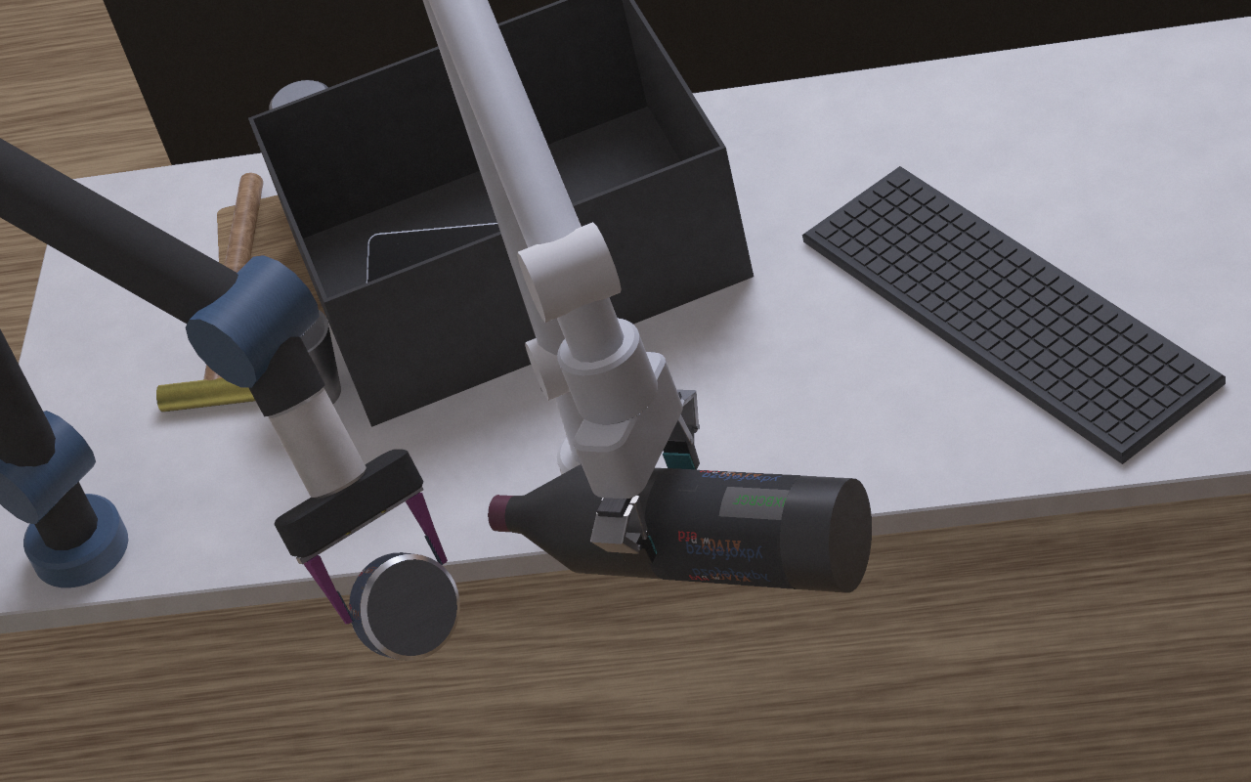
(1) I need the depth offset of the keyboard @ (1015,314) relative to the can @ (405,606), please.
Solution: 1.2 ft
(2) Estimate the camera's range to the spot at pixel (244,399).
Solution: 8.5 ft
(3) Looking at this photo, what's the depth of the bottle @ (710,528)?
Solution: 6.7 ft
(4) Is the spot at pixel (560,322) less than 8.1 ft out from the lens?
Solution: Yes
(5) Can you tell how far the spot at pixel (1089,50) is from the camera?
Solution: 9.0 ft
